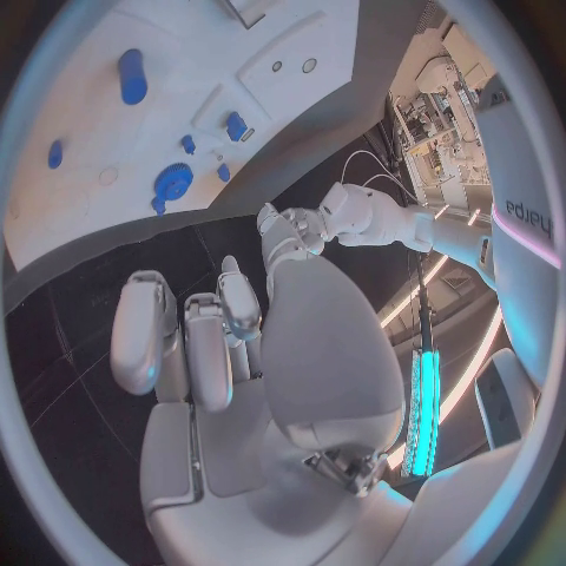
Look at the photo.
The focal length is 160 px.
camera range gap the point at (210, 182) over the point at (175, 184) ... 94 millimeters
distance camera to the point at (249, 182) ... 400 millimeters
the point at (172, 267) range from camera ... 681 millimeters
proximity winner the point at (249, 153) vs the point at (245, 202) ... the point at (249, 153)
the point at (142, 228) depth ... 229 millimeters
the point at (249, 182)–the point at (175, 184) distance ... 252 millimeters
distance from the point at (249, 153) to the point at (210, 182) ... 90 millimeters
